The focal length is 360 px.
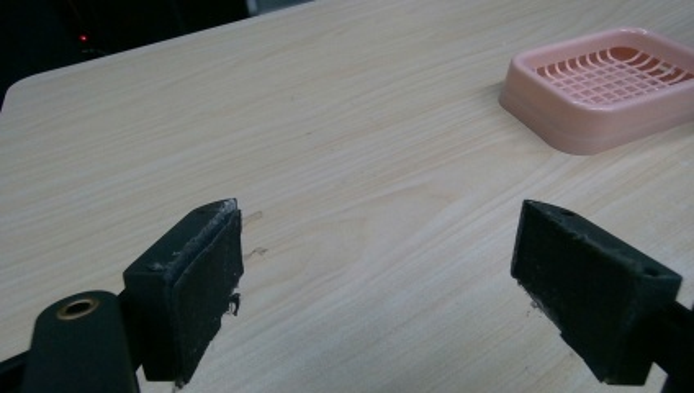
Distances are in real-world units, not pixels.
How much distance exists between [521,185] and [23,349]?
0.888 ft

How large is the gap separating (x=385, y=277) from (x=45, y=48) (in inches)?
44.57

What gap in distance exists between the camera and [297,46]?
36.0cm

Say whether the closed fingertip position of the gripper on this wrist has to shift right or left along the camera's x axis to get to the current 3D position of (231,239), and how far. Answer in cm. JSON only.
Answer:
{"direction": "left", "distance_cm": 3.9}

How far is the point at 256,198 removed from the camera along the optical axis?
8.64 inches

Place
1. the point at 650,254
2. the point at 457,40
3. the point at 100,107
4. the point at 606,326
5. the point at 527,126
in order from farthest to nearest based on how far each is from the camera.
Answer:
the point at 457,40 > the point at 100,107 > the point at 527,126 > the point at 650,254 > the point at 606,326

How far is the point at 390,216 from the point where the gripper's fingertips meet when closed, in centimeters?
9.2

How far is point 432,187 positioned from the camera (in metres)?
0.22

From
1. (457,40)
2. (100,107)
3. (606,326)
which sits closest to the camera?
(606,326)

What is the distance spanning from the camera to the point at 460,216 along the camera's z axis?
20.0cm

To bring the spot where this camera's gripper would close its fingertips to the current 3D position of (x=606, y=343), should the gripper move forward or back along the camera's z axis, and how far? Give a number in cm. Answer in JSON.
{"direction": "back", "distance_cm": 4.4}

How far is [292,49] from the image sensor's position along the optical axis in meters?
0.35

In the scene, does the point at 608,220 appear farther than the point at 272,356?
Yes

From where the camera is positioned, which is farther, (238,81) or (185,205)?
(238,81)

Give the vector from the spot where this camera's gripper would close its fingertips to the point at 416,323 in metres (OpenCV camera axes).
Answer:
(0.022, 0.051, 0.048)

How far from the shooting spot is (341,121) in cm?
26.7

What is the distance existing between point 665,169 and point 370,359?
0.21 m

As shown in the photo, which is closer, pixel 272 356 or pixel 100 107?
pixel 272 356

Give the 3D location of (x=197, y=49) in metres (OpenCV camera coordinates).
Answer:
(-0.156, -0.154, 0.371)

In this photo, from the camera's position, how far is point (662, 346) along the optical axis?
0.06 meters

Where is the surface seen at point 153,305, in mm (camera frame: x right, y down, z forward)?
(-35, 20, 63)

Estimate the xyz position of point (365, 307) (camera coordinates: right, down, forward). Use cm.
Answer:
(1.0, 5.3, 16.7)

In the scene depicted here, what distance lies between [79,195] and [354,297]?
0.20 m

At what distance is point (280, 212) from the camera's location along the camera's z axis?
211 mm

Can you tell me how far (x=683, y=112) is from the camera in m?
0.23

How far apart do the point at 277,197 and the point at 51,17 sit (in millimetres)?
1048

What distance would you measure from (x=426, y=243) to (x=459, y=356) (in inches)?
2.31
